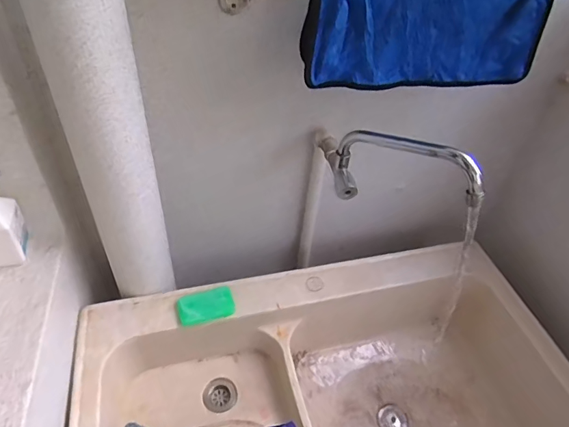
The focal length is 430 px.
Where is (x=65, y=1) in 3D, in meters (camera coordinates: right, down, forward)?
(-0.227, -0.221, 0.437)

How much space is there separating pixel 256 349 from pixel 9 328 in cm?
44.8

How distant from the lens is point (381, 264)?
2.983 feet

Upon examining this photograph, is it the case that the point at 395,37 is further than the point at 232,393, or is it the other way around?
the point at 232,393

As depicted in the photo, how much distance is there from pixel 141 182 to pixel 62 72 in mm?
195

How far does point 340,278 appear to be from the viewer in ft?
2.882

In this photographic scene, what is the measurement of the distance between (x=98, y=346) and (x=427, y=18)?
2.383 feet

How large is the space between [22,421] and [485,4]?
801 millimetres

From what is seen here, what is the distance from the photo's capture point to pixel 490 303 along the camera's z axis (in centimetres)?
86.7

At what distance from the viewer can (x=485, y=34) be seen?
23.91 inches

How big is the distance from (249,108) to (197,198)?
23.3 centimetres

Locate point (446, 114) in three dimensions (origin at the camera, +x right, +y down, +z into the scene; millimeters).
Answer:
(331, -203, 865)

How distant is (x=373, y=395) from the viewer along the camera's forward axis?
3.048ft

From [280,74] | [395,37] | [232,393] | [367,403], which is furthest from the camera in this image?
[367,403]

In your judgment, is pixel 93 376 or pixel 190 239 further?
pixel 190 239

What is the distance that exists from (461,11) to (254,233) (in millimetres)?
601

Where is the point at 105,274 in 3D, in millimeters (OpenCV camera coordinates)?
(-377, 128, 905)

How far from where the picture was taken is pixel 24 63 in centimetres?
60.5

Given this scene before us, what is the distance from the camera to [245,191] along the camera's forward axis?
2.897ft

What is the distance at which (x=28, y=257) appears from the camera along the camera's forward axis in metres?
0.705

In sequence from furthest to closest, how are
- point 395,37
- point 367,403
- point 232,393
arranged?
point 367,403, point 232,393, point 395,37

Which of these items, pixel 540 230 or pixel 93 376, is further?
pixel 540 230

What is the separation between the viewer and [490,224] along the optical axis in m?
1.077
